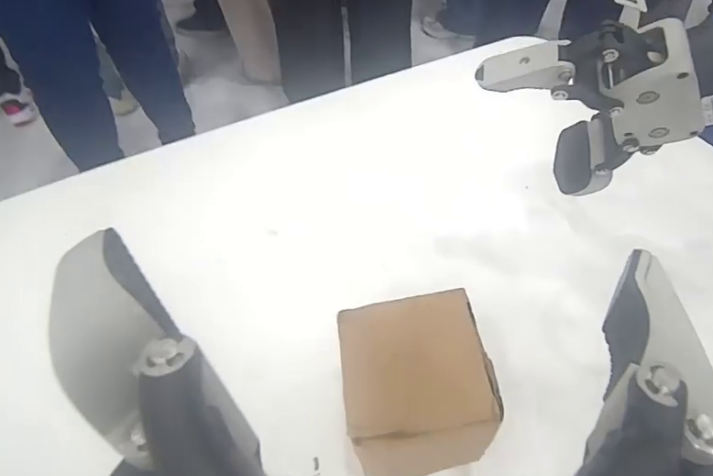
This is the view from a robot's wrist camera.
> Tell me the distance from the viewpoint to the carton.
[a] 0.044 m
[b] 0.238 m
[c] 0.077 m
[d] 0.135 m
b
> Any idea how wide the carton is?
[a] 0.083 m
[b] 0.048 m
a
